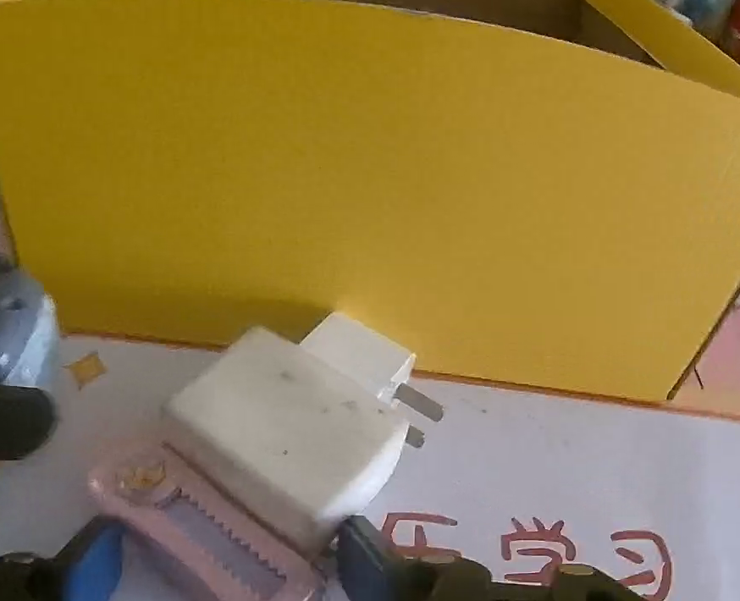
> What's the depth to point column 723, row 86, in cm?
Approximately 18.7 cm
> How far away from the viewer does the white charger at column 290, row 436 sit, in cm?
Approximately 14.9 cm
